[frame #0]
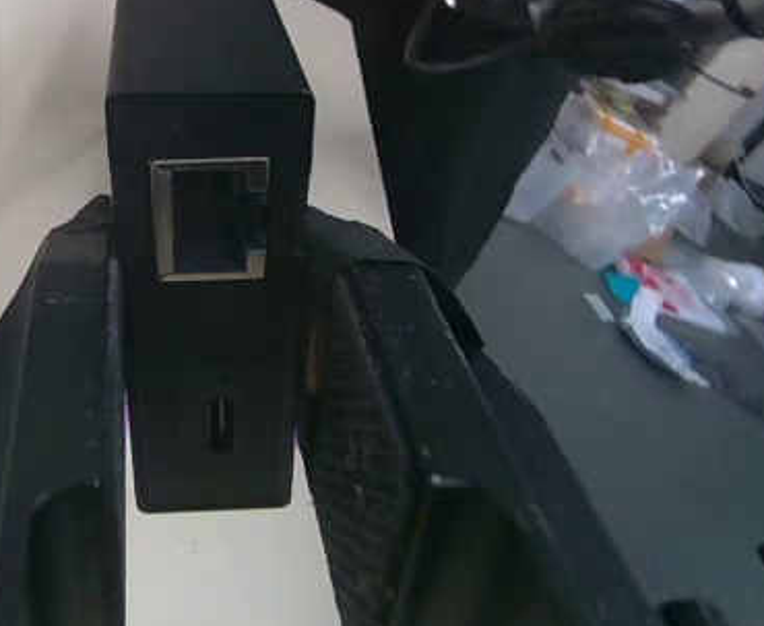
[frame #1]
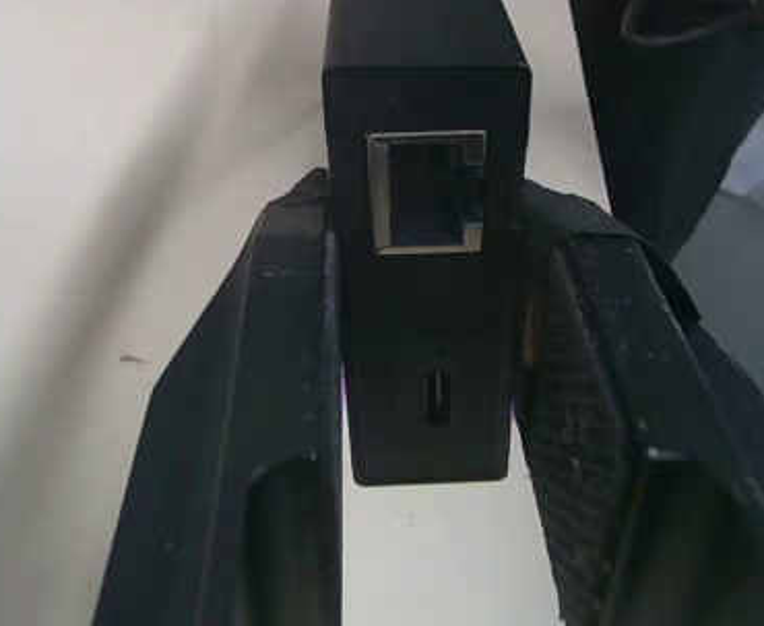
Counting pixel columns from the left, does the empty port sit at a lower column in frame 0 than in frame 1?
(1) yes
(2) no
(1) yes
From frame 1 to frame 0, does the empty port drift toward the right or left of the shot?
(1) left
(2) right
(1) left
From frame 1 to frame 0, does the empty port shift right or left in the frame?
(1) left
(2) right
(1) left
